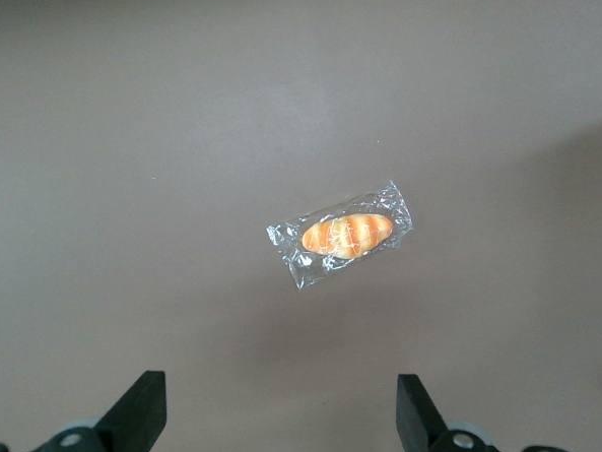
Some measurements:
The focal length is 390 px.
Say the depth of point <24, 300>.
61.4 cm.
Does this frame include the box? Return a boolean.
False
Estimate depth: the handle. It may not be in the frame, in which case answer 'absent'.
absent
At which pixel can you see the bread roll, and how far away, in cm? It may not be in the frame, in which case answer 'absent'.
<344, 235>, 59.4 cm
